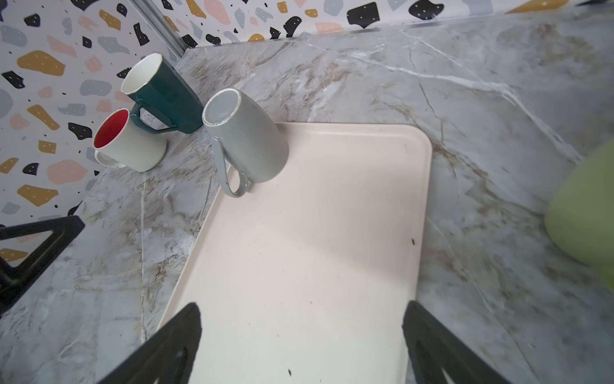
Operator: If the pale grey mug at pixel x=248, y=141 is ranked as more distant from the camera than the white mug at pixel x=135, y=148, is that ranking wrong or correct?
Robot: wrong
Operator: Suppose the pale grey mug at pixel x=248, y=141 slid a tiny bit right within the picture. Would its on-screen distance from the white mug at pixel x=135, y=148 grow?
Robot: yes
Operator: Seen from the camera, which direction should I sweep my arm to get from the pale grey mug at pixel x=248, y=141 over to the white mug at pixel x=135, y=148: left or right?
Robot: left
Operator: With one ping from a sonar on the camera, would it pick up the echo off the pale grey mug at pixel x=248, y=141 before the one off the white mug at pixel x=135, y=148?
Robot: yes
